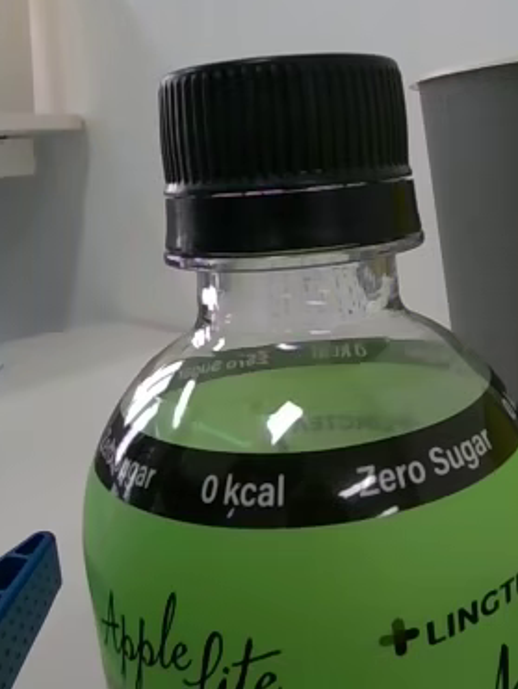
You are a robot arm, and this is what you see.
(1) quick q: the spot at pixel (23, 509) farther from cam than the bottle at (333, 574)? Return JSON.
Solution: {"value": true}
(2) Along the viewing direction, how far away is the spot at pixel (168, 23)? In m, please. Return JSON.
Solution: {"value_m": 0.752}
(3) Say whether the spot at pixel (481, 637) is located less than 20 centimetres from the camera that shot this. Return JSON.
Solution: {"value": true}
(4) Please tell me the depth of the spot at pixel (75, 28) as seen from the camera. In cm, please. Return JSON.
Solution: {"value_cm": 87.7}
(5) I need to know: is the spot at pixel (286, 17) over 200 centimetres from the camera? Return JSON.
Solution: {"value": false}
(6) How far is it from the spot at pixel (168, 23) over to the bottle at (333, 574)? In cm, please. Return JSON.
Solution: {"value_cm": 77.2}
